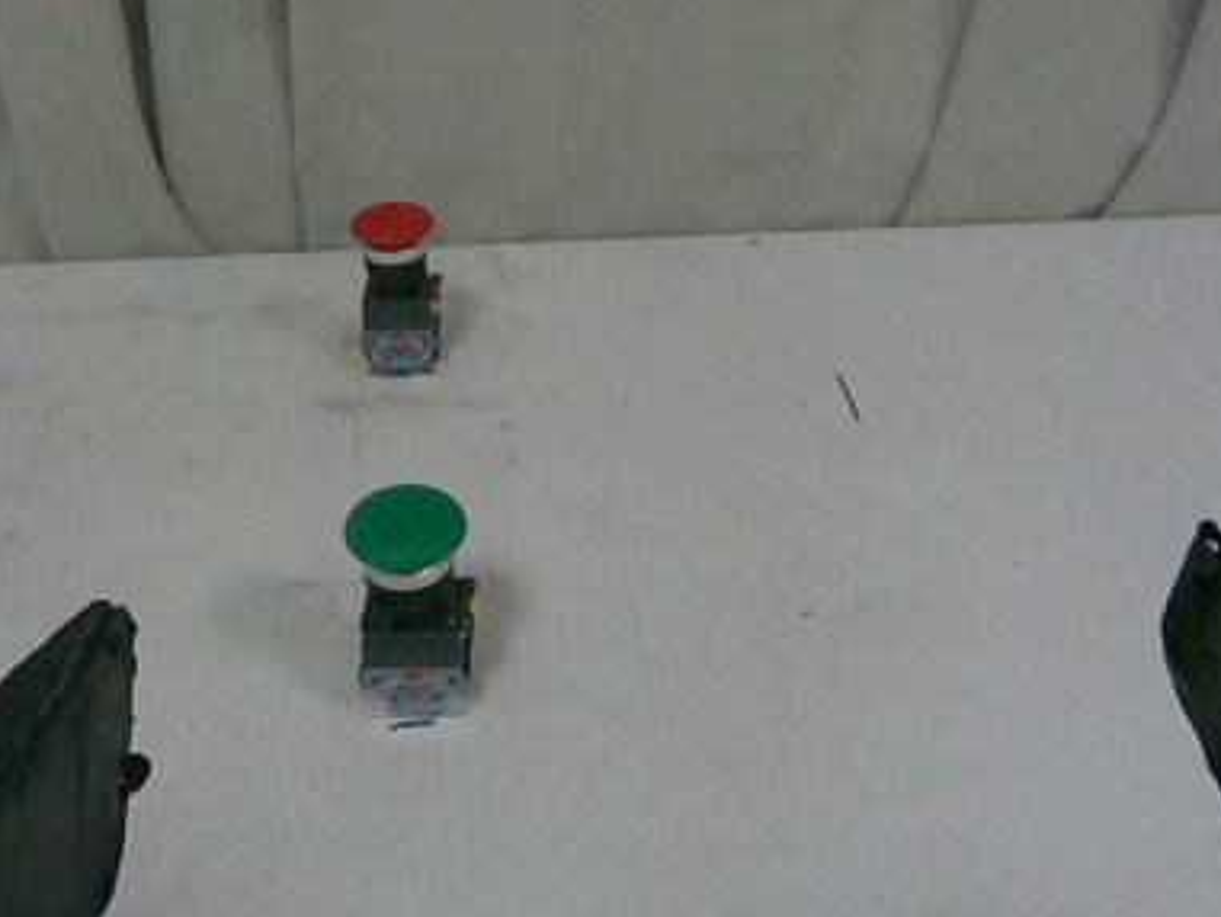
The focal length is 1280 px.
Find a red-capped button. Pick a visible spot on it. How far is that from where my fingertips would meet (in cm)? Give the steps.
Where the fingertips would meet: at (601, 606), depth ≈ 10.0 cm
Red-capped button: at (389, 226), depth ≈ 57.3 cm
Forward = object depth − fingertip depth = 57.3 − 10.0 = 47.3 cm
Right of the fingertips ≈ -5.8 cm
Down from the fingertips ≈ -6.5 cm
Straight-line distance = √(forward² + right² + down²) = √(47.3² + (-5.8)² + (-6.5)²) = 48.1 cm
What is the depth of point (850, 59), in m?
0.649
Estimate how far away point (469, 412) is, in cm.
57.7
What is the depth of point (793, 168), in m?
0.686
